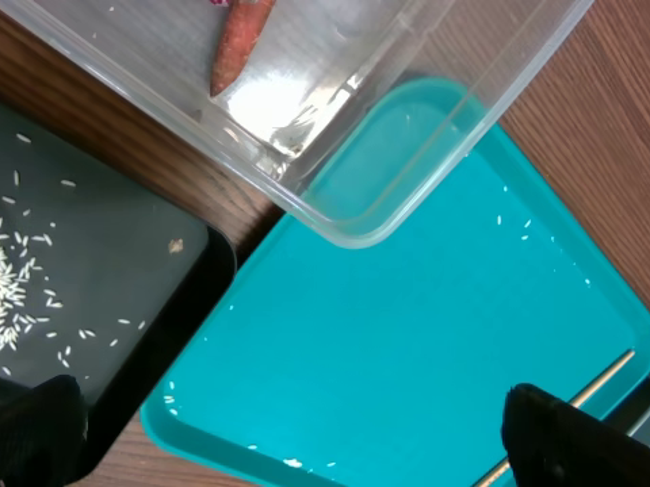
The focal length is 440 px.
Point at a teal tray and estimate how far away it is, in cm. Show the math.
Location: (362, 351)
Edge pixels: (176, 453), (590, 241)
Size in pixels = √((590 − 176)² + (453 − 241)²) = 465 px
Physical size ≈ 34.8 cm
Depth = focal length × physical size / size in pixels = 440 × 34.8 / 465 = 32.9 cm
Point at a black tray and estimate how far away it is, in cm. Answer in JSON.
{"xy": [121, 277], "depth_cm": 25.5}
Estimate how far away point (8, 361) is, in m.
0.256
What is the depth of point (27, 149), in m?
0.216
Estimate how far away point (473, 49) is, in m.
0.265
